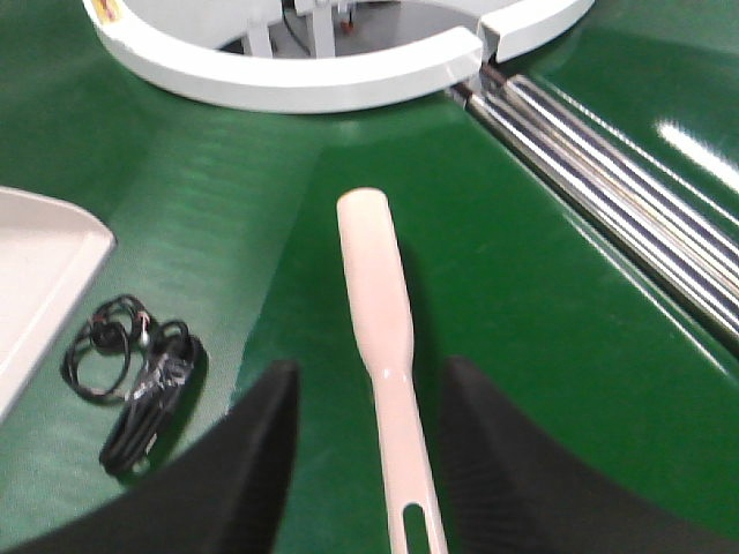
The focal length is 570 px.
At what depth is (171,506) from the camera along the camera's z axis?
2.65 inches

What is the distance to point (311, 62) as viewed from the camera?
54.3 centimetres

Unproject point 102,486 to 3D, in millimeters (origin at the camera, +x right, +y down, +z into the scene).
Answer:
(-165, 139, 354)

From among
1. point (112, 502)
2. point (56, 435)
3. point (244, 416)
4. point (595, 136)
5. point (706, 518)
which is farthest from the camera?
point (595, 136)

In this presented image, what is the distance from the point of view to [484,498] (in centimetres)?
9.0

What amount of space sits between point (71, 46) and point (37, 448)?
46.4 cm

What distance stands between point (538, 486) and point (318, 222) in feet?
1.36

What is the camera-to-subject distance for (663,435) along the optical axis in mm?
363

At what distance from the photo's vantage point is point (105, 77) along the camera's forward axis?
1.971 feet

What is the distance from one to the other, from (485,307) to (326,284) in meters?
0.12

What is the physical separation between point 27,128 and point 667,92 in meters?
0.62

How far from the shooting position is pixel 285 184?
1.651ft

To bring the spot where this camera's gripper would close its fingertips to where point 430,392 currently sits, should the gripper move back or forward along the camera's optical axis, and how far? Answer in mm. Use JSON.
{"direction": "forward", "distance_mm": 264}

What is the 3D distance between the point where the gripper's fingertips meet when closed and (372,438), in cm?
26.0

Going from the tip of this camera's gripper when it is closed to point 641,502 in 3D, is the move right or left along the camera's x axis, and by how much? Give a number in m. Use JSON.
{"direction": "right", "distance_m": 0.032}

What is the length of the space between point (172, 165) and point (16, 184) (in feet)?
0.45

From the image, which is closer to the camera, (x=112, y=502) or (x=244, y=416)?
(x=112, y=502)

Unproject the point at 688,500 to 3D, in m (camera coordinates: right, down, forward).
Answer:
(0.186, 0.142, 0.340)

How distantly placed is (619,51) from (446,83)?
0.20 meters

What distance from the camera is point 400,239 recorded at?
464 mm

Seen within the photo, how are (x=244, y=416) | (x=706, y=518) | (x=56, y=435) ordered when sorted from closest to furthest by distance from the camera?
(x=244, y=416) → (x=706, y=518) → (x=56, y=435)

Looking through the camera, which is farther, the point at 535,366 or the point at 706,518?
the point at 535,366

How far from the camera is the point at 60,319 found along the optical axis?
422 mm

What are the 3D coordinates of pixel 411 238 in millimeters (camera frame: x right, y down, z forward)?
(33, -17, 464)

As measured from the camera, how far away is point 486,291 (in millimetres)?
432

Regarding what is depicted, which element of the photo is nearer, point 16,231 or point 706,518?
point 706,518

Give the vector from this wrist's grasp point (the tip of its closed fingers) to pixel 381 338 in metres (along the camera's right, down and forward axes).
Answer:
(0.006, 0.018, 0.226)
